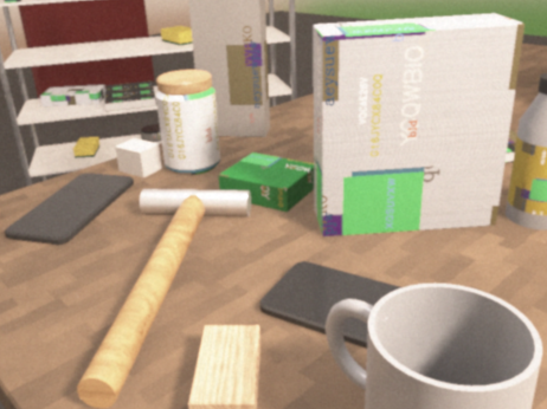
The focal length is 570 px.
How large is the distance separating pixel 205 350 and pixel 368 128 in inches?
9.30

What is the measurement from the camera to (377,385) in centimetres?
28.5

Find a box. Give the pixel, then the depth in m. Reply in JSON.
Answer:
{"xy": [412, 122], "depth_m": 0.493}

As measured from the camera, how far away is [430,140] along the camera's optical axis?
502 mm

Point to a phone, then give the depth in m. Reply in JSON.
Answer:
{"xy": [69, 209], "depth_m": 0.590}

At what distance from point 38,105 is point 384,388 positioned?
1664mm

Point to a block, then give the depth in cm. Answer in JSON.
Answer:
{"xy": [139, 157], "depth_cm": 66.9}

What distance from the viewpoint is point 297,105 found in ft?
2.995

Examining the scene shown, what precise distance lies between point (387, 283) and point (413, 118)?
14.2cm

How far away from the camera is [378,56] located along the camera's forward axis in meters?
0.465

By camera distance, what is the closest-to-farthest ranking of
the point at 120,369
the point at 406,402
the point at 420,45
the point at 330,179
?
1. the point at 406,402
2. the point at 120,369
3. the point at 420,45
4. the point at 330,179

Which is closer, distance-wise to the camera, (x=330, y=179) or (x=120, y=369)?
(x=120, y=369)

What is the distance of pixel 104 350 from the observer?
368 mm

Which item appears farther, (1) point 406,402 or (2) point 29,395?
(2) point 29,395

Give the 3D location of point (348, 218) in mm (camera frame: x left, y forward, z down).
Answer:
(-69, 531, 12)

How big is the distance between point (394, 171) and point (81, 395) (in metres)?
0.314

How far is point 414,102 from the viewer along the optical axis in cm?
48.6

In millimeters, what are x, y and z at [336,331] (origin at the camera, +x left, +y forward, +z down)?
(-37, 344, 75)

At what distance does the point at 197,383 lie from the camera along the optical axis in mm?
348

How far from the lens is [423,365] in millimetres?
345
